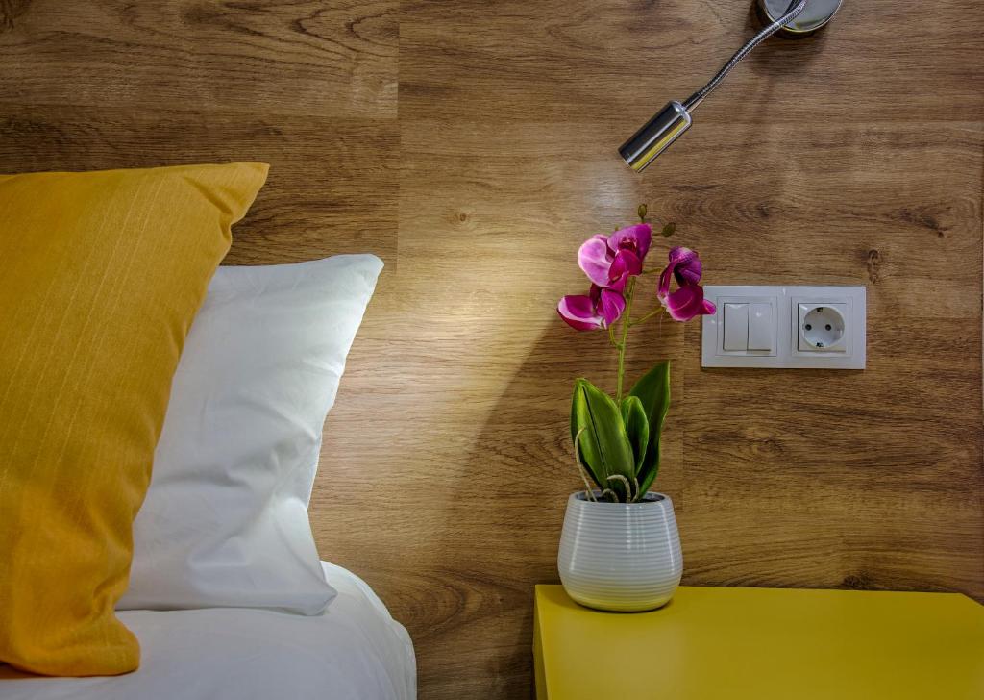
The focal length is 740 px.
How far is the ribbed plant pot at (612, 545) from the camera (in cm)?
83.3
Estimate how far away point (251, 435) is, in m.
0.774
